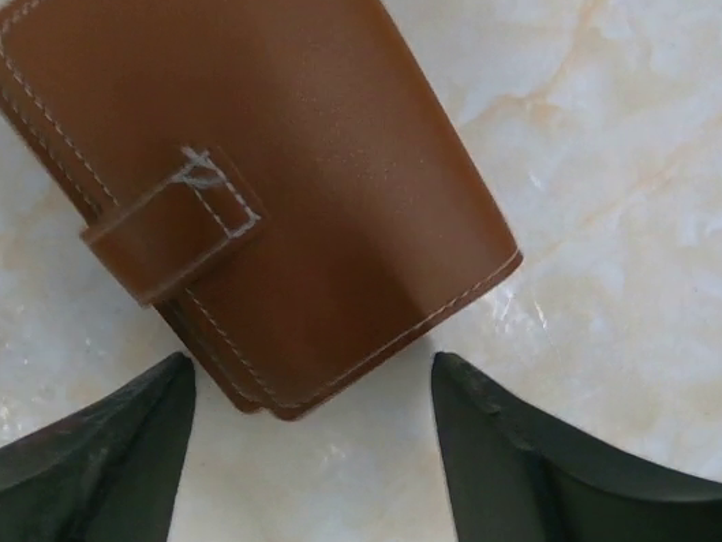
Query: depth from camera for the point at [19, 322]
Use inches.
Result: Maybe 5.6 inches.
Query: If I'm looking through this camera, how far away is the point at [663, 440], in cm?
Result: Somewhere near 17.4 centimeters.
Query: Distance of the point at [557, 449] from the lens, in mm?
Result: It's roughly 85 millimeters from the lens.
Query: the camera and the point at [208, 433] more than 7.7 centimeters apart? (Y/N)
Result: Y.
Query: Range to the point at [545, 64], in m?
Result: It's 0.149 meters away.
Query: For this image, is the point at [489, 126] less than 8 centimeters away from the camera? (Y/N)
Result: N.
